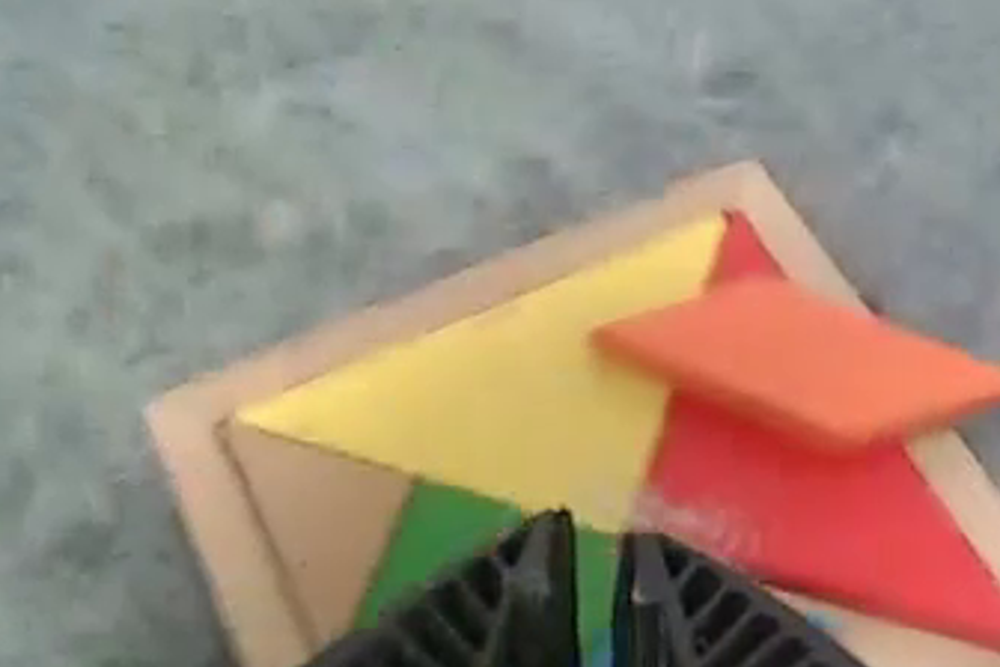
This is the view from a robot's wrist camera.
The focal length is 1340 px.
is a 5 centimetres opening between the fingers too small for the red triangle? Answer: no
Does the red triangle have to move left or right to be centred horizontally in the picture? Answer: left
